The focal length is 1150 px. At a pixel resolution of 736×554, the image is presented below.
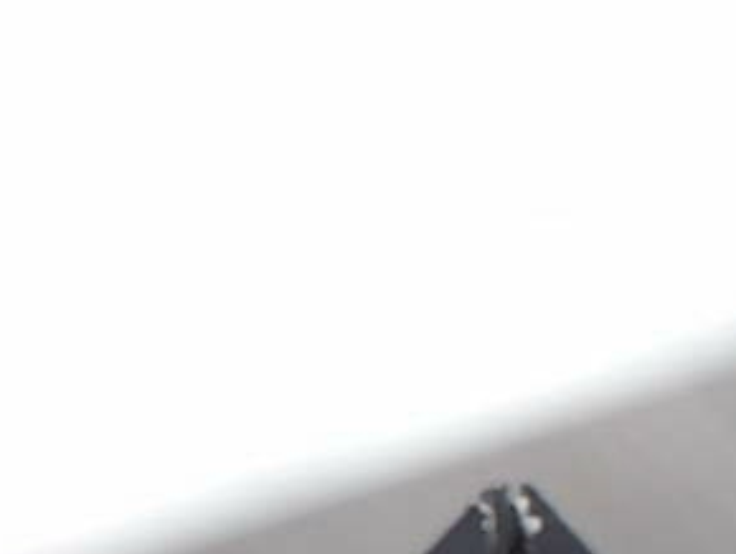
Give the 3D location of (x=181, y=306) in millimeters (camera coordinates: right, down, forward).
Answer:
(-128, 20, 823)

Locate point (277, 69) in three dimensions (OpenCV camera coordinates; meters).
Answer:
(-0.058, -0.137, 0.775)

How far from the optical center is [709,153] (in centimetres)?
87.6

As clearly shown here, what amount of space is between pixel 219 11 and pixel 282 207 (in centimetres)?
13.9

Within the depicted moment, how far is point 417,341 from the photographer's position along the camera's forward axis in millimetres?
884

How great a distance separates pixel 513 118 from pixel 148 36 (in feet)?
0.84

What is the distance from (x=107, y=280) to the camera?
2.640ft

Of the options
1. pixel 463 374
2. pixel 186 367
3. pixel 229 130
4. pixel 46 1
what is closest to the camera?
pixel 46 1

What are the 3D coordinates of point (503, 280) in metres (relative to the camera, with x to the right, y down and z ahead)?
(0.104, 0.003, 0.881)

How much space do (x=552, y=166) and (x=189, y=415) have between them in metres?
0.32

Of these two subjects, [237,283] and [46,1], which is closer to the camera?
[46,1]

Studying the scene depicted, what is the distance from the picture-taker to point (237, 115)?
0.78 metres

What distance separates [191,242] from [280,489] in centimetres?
20.1

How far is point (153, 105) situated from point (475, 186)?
0.761 ft

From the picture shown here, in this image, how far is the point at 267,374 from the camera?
33.90 inches

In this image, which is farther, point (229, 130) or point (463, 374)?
point (463, 374)

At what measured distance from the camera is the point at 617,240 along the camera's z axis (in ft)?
2.92

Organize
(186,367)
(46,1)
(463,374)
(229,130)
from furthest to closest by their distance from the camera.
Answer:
(463,374) > (186,367) > (229,130) > (46,1)

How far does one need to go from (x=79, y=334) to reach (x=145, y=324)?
0.141 feet

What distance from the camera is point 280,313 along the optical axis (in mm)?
844

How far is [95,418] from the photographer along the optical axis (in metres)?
0.84

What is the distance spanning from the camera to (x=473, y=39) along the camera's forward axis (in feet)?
2.61
